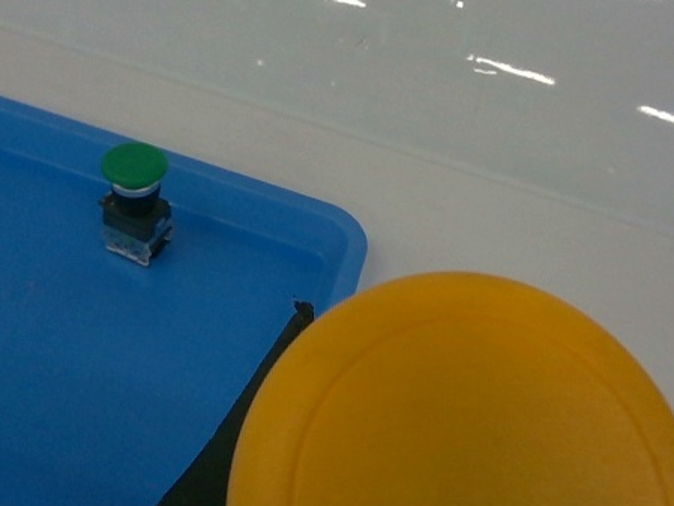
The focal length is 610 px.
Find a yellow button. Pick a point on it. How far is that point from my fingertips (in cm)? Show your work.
Where the fingertips would meet: at (394, 335), depth ≈ 10.1 cm
Yellow button: at (470, 418), depth ≈ 6.6 cm
Forward = object depth − fingertip depth = 6.6 − 10.1 = -3.5 cm
Right of the fingertips ≈ 0.5 cm
Down from the fingertips ≈ 0.1 cm
Straight-line distance = √(forward² + right² + down²) = √((-3.5)² + 0.5² + 0.1²) = 3.5 cm
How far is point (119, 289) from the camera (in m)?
0.378
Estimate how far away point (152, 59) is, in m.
0.574
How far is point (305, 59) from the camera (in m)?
0.552
